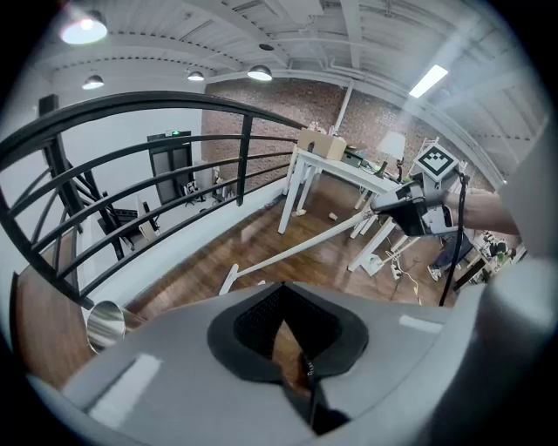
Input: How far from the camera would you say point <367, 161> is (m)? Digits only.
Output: 1.286
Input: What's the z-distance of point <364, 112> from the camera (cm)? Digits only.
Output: 231.7
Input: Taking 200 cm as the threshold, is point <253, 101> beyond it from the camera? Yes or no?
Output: Yes.
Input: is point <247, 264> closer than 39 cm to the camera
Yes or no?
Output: No.
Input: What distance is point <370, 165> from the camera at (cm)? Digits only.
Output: 129.5
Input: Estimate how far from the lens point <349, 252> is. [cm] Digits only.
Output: 126.0
